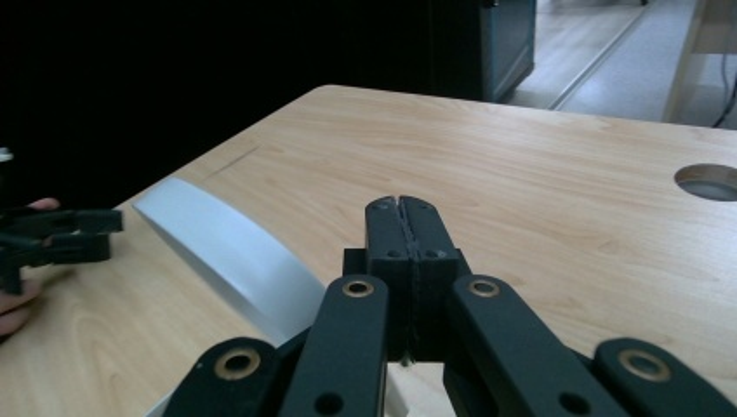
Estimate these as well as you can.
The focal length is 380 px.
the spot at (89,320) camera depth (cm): 33
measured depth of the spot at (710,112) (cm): 142
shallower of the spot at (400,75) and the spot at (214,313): spot at (214,313)
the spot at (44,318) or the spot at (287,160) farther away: spot at (287,160)
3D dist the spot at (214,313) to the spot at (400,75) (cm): 129
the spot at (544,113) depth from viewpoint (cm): 43
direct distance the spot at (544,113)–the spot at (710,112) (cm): 150
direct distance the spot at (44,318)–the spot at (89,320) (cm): 5
